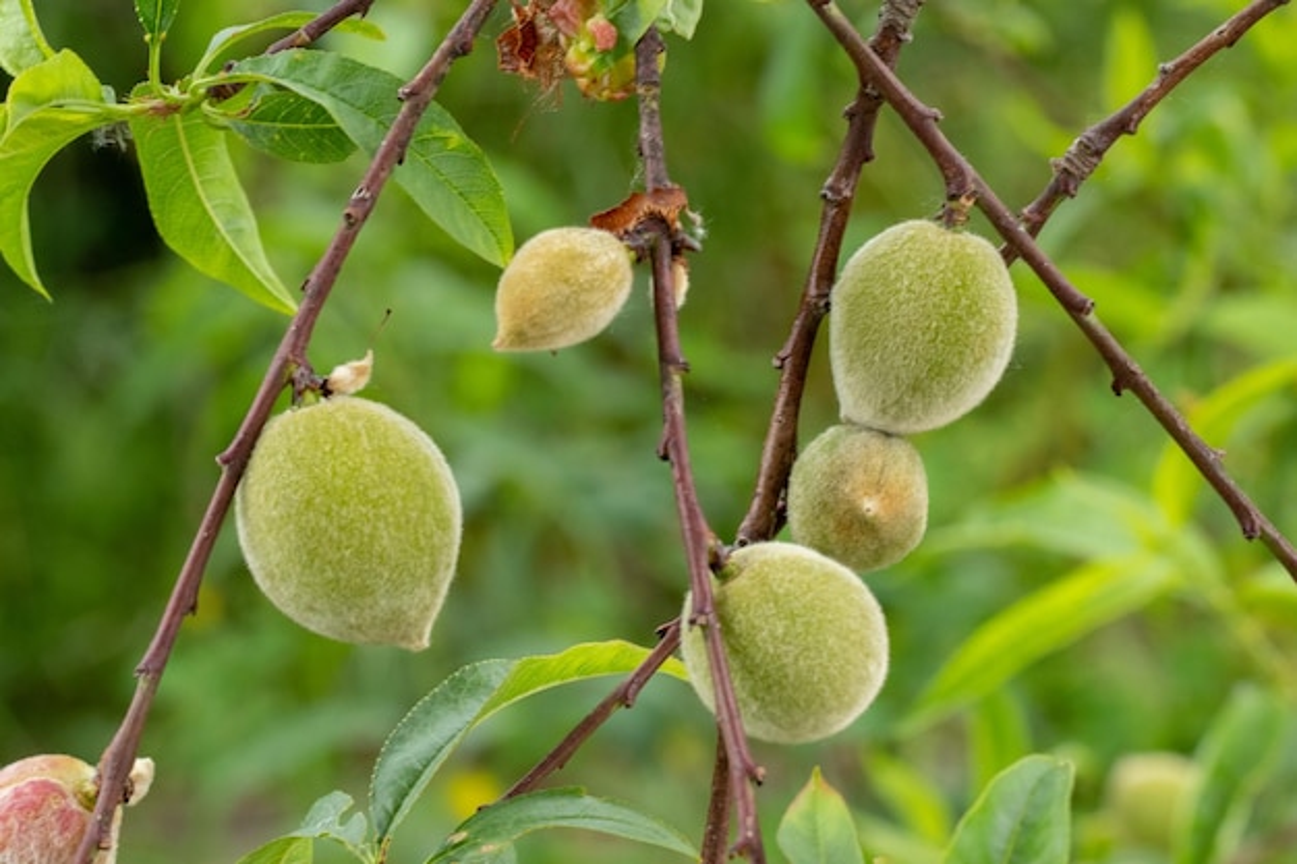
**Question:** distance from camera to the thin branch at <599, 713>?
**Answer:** ~35.6 centimetres

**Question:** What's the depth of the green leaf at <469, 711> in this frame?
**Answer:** ~37.3 centimetres

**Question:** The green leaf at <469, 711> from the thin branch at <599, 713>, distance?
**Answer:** ~2.5 centimetres

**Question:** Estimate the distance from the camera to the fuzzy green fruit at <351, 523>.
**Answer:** ~35.6 centimetres

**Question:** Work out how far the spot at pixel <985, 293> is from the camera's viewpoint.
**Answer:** ~37.8 centimetres

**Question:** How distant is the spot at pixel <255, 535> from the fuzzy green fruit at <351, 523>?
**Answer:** ~1.3 centimetres

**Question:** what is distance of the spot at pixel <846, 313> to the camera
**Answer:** ~38.1 centimetres

